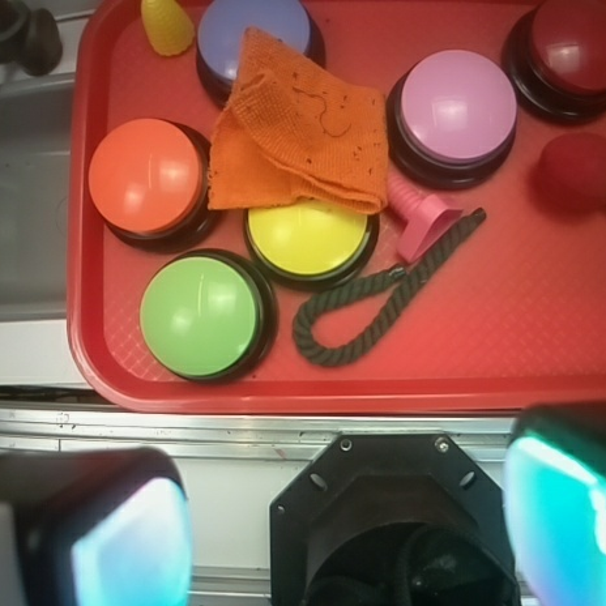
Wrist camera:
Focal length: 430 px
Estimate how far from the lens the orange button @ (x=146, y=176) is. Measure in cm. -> I'd say 25.0 cm.
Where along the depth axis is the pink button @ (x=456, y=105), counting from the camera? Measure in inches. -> 10.0 in.
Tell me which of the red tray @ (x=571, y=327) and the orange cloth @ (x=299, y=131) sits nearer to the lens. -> The orange cloth, by the look of it.
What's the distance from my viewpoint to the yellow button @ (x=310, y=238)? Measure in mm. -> Around 249 mm.
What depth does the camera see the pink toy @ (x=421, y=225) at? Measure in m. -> 0.247 m, roughly.
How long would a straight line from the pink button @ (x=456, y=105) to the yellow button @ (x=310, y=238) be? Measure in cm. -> My estimate is 12.0 cm.
